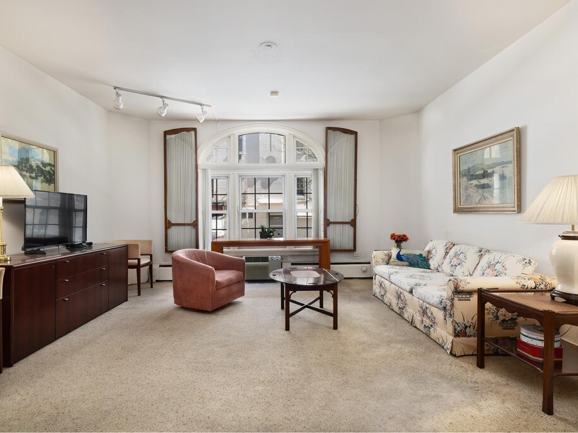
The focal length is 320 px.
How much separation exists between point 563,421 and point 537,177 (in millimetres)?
2107

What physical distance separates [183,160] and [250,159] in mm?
1227

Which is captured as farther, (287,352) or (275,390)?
(287,352)

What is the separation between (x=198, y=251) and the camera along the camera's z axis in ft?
15.3

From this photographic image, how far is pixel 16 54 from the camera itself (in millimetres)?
3339

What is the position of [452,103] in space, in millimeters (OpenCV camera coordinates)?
(2227, -1542, 4458)

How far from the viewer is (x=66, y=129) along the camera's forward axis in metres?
4.25

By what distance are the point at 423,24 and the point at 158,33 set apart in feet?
8.03

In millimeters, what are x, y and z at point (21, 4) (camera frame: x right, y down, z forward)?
(-2129, -1692, 2533)

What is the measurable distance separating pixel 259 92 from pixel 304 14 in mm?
1899

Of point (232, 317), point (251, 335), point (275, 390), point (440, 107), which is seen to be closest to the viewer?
point (275, 390)

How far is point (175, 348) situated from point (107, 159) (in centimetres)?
380

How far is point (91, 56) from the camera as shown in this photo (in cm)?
341

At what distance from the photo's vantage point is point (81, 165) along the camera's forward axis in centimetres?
460

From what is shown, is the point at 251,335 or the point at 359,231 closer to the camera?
the point at 251,335

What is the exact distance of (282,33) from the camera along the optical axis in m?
3.07

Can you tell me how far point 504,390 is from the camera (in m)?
2.20

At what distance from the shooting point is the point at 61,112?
4125 mm

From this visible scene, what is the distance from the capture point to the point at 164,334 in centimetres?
324

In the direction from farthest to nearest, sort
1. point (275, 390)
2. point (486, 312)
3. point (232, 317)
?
point (232, 317) > point (486, 312) > point (275, 390)

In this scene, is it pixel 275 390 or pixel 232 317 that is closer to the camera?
pixel 275 390

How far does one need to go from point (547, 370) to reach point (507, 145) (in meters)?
2.35

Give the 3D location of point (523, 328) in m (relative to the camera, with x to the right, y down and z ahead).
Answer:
(1.68, 0.80, 2.34)
